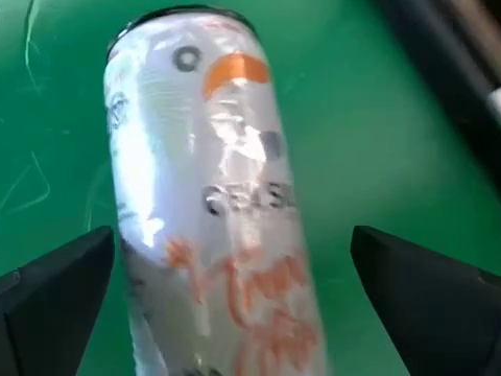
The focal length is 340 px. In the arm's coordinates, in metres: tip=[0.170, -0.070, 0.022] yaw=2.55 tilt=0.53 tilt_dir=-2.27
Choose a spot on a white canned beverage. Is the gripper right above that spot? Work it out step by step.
White canned beverage: pixel (225, 322)
Going straight down, the gripper lands at: (243, 245)
Offset right in the picture ≈ -0.008 m
Offset up in the picture ≈ -0.019 m
Picture right, in the arm's axes = (cos(yaw), sin(yaw)) = (cos(2.55), sin(2.55)) = (-0.830, 0.558)
Picture up, in the arm's axes = (-sin(yaw), cos(yaw)) = (-0.558, -0.830)
Move = offset right × picture right + offset up × picture up = -0.008 × (-0.830, 0.558) + (-0.019) × (-0.558, -0.830) = (0.017, 0.011) m
Target = tip + move = (0.170, -0.070) + (0.017, 0.011) = (0.187, -0.059) m
Length of the move = √(0.017² + 0.011²) = 0.02025 m
Lined up (within 0.02 m)? 0.02025 ≥ 0.02, so no
